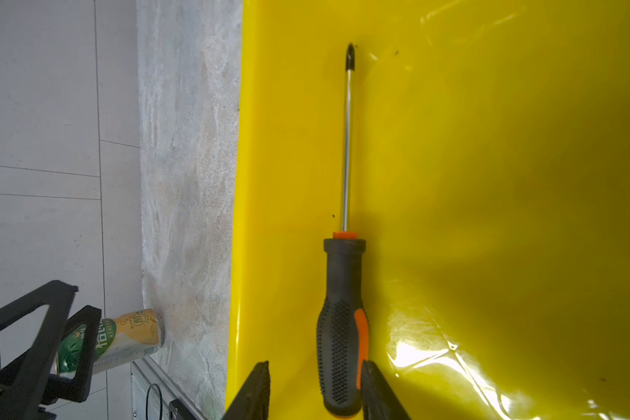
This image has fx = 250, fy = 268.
State whether the bin near (507,170) appears left or right of the gripper.
Answer:
right
Relative to the hand, does the screwdriver near (343,303) fall on the left or right?
Answer:
right
Along the approach direction, how far is the bin near (507,170) past the fingertips (millimetres)?
Answer:
41 mm
remaining end effector advance to the screwdriver near (343,303) (millimetres)?
Answer:
33 mm
From the end effector's own viewpoint, up or down to point at the bin near (507,170)?
Answer:
up
